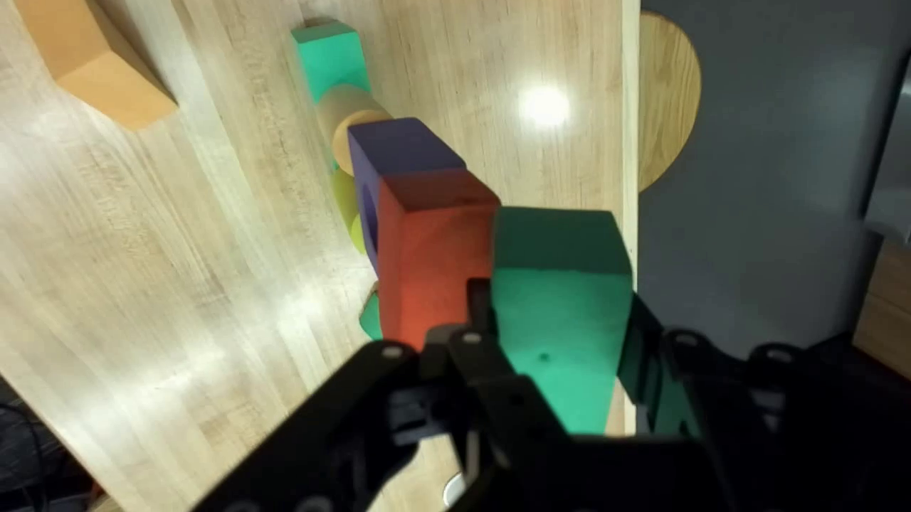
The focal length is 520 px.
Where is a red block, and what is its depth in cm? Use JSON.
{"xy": [438, 205], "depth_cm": 17.9}
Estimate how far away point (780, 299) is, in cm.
259.5
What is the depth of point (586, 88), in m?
0.482
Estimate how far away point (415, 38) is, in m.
0.410
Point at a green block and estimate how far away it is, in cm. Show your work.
Position in the image: (330, 52)
Endpoints: (303, 67), (362, 53)
Size in the image = sqrt((362 - 303)^2 + (67 - 53)^2) = 61 px
Physical size: about 3.8 cm
Depth = focal length * physical size / size in the image = 520 * 3.8 / 61 = 32.4 cm
